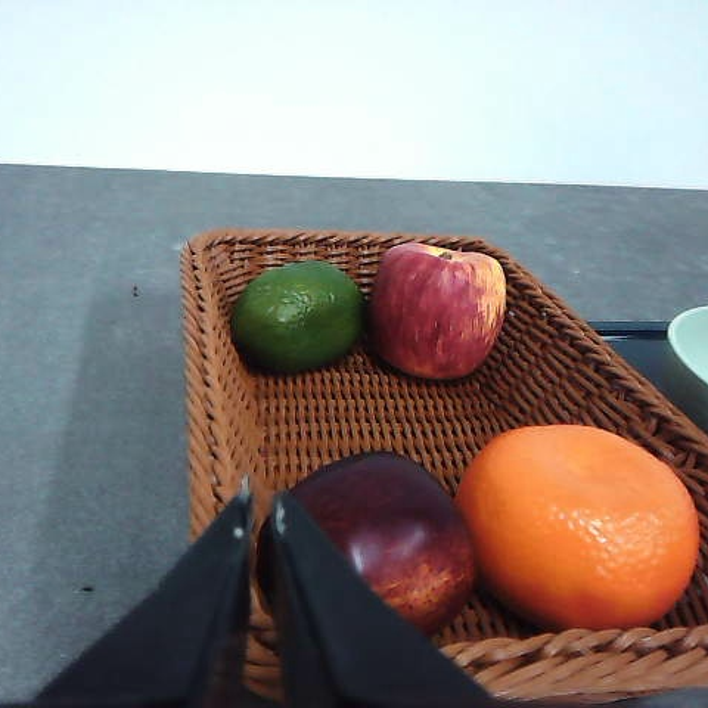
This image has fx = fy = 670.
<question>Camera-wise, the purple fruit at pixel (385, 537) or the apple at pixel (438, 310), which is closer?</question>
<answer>the purple fruit</answer>
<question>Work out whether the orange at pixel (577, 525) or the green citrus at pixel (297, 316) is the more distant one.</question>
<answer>the green citrus</answer>
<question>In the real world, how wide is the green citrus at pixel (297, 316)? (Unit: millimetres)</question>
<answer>72 mm</answer>
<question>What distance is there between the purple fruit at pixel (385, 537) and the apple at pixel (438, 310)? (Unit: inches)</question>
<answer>6.5 in</answer>
